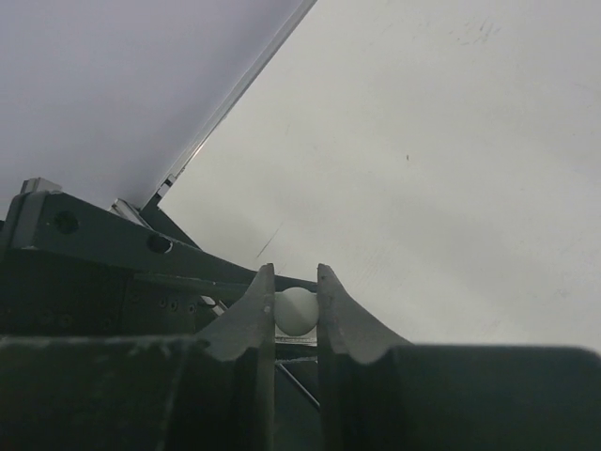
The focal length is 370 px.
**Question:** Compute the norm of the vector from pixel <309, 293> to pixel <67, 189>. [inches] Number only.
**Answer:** 22.8

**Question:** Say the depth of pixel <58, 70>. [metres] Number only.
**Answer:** 0.465

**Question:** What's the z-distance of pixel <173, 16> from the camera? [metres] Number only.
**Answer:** 0.521

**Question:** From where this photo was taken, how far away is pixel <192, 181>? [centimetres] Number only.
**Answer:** 59.2

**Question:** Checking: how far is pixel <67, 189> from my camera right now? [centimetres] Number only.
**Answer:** 56.0

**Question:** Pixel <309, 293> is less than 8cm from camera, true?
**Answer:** no

